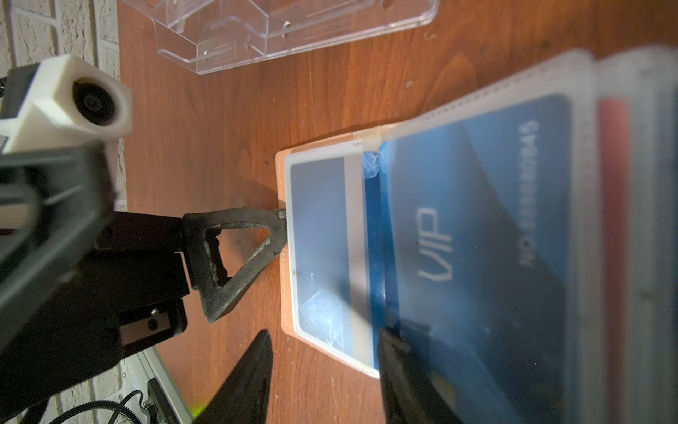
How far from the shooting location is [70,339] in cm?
11.1

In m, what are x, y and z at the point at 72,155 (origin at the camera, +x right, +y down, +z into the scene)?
(-0.070, -0.013, 0.065)

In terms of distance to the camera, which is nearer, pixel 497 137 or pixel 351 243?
pixel 497 137

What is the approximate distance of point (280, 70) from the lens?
0.449ft

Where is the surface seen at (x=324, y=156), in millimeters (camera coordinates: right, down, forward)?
(-1, -22, 111)

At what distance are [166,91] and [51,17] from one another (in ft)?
1.056

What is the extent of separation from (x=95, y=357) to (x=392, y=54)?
0.624 feet

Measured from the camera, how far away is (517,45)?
0.233 feet

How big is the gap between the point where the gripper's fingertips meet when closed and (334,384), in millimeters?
54

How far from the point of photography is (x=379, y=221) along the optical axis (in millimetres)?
93

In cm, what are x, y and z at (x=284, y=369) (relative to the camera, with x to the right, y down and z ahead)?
(-2.9, 10.0, 15.9)

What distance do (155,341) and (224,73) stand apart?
0.585ft

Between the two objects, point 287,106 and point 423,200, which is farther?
point 287,106

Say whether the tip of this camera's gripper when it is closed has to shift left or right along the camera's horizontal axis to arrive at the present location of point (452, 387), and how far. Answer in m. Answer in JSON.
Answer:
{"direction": "right", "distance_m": 0.041}

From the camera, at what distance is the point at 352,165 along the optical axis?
0.329ft

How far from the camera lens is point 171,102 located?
0.248m

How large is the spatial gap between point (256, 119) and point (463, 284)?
142 millimetres

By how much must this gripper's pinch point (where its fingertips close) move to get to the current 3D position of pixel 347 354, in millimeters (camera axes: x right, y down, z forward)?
(9, 14, 17)

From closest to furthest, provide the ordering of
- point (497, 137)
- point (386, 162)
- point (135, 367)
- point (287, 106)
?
point (497, 137) → point (386, 162) → point (287, 106) → point (135, 367)

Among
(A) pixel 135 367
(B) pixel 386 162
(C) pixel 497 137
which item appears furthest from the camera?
(A) pixel 135 367

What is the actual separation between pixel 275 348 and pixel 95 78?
0.171 m

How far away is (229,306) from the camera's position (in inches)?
6.10

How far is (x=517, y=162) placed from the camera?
0.063 meters

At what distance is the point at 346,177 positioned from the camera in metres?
0.103

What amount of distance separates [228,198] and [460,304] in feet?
0.550

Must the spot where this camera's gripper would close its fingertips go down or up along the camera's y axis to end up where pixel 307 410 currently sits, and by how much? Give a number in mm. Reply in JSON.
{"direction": "down", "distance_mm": 66}

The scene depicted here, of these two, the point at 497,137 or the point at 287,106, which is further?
the point at 287,106
